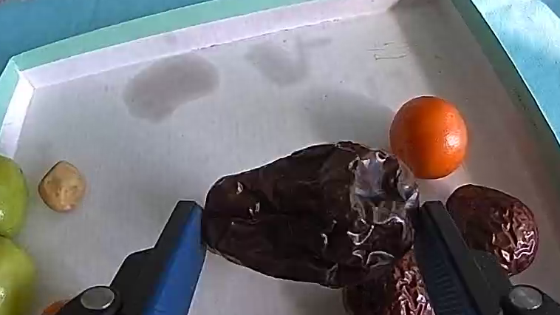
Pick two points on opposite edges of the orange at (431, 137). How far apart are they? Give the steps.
Real size: about 3.5 cm
Edges: (400, 107), (459, 164)
Size in the image = sqrt((459 - 400)^2 + (164 - 107)^2) = 82 px
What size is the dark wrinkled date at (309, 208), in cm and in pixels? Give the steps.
Real size: about 5.1 cm
Edges: (209, 192), (412, 226)
Size in the image = sqrt((412 - 209)^2 + (226 - 192)^2) = 206 px
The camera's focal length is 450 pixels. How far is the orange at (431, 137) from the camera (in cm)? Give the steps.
Distance from the camera = focal length * real size / size in the image = 450 * 3.5 / 82 = 19.2 cm
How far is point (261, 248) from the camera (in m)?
0.10
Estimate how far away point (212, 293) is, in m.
0.17
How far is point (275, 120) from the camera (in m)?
0.23
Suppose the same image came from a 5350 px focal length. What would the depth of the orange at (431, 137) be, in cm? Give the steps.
Distance from the camera = focal length * real size / size in the image = 5350 * 3.5 / 82 = 228.4 cm
